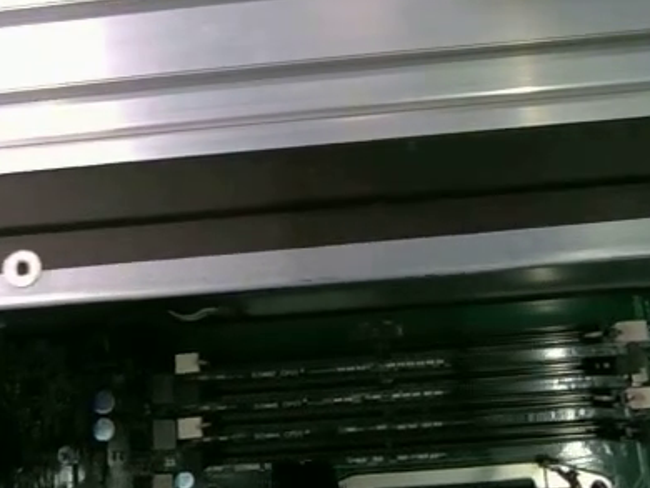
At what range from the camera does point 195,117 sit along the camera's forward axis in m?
0.272

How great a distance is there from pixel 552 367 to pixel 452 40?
0.453 ft

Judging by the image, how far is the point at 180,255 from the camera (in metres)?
0.086

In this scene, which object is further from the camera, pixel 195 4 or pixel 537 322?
pixel 195 4

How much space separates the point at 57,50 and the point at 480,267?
250 mm

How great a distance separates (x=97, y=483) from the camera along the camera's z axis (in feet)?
0.723

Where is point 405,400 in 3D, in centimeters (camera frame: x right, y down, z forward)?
(2.7, 5.3, 22.7)

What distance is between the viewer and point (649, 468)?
0.740 ft

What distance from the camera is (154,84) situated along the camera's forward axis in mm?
275

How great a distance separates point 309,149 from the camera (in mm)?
87

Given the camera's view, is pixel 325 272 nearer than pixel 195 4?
Yes

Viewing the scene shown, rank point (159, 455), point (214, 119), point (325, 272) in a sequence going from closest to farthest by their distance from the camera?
point (325, 272) → point (159, 455) → point (214, 119)

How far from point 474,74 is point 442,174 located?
8.03 inches

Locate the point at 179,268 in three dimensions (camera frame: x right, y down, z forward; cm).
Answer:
(-1.9, 0.3, 8.6)

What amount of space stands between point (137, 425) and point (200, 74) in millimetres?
145

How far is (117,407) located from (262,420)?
0.051 metres

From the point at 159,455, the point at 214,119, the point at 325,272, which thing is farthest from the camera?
the point at 214,119

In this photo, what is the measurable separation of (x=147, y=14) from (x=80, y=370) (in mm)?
155

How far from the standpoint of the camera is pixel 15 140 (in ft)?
0.884

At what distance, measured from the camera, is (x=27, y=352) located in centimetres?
22.9

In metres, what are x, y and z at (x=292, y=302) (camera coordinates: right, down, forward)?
(-0.012, 0.020, 0.228)

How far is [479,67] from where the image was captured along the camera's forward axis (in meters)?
0.277

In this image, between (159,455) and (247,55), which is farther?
(247,55)
